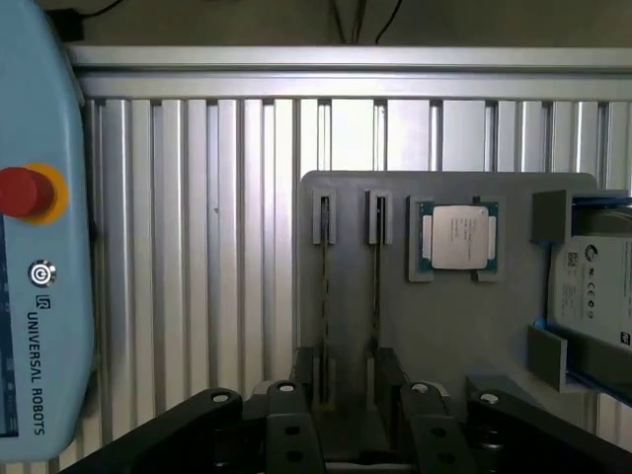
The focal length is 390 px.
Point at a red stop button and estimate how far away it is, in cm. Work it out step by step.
Pixel: (27, 193)
Edges: (27, 169), (27, 216)
Span in pixels = 216 − 169 = 47 px
True span ≈ 2.7 cm
Depth = focal length × true span ÷ span in pixels = 390 × 2.7 ÷ 47 = 22.4 cm
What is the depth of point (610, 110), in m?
0.28
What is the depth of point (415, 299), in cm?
27.2
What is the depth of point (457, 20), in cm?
95.9
